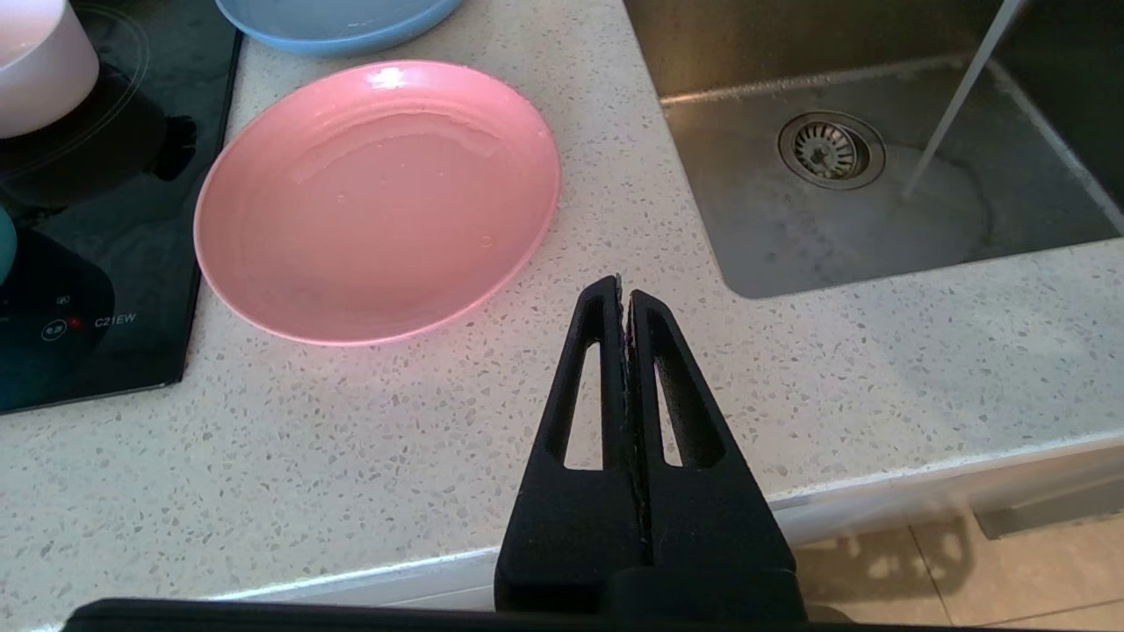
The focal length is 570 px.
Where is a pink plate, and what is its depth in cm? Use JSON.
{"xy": [380, 194], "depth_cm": 34.7}
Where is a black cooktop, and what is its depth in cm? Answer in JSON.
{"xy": [103, 174], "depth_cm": 36.8}
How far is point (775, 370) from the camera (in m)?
0.284
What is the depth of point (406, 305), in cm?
30.5
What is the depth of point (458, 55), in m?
0.410
